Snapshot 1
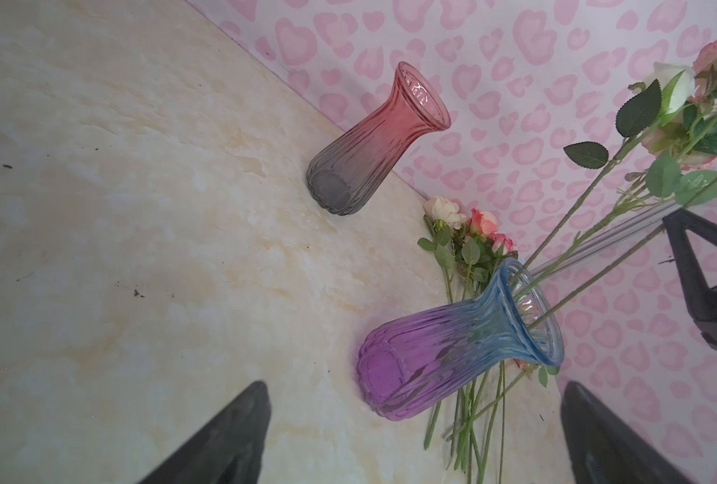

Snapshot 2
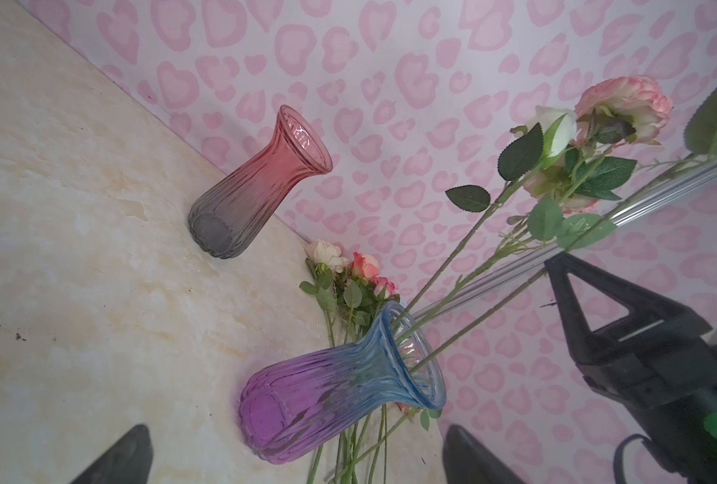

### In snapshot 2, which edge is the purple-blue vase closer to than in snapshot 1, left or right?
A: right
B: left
B

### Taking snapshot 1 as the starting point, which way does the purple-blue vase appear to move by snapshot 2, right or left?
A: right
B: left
B

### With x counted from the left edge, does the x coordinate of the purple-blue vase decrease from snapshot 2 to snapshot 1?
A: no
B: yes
A

